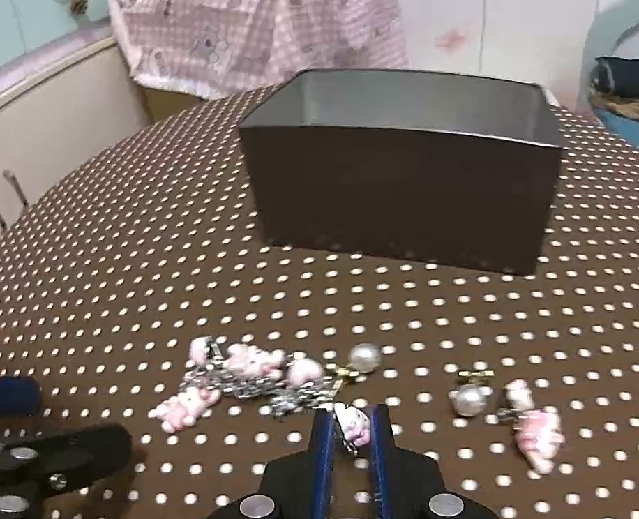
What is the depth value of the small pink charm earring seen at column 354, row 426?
approximately 5.4 in
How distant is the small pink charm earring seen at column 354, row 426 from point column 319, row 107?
approximately 8.0 in
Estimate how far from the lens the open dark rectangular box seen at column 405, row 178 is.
approximately 7.1 in
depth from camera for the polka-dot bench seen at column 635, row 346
approximately 5.9 in
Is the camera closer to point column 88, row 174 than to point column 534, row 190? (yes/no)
no
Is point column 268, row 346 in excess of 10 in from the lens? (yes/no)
no
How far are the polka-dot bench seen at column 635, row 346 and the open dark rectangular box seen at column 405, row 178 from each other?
approximately 5.0 in
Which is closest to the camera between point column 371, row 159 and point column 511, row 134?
point column 371, row 159
